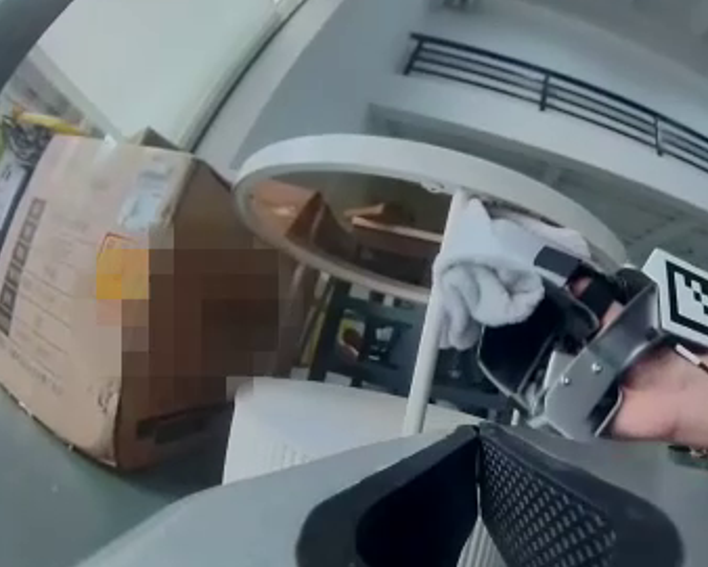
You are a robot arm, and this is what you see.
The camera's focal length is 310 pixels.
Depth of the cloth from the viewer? In this image, the depth of the cloth is roughly 0.7 feet.
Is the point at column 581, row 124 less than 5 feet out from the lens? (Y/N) N
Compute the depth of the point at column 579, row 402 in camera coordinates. The point at column 579, row 402 lies at roughly 0.5 feet from the camera.
